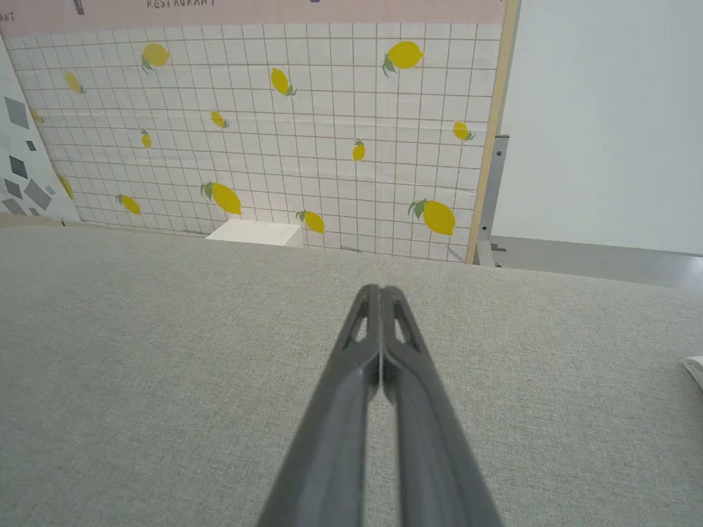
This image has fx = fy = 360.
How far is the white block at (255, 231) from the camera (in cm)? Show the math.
Physical size ≈ 24.1 cm
Edge pixels: (218, 228), (301, 236)
Size in the image = √((301 − 218)² + (236 − 228)²) = 83 px
Distance from the camera = focal length × physical size ÷ size in the image = 360 × 24.1 ÷ 83 = 104.5 cm
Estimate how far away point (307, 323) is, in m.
0.33
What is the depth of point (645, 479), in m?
0.21
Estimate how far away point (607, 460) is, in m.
0.22
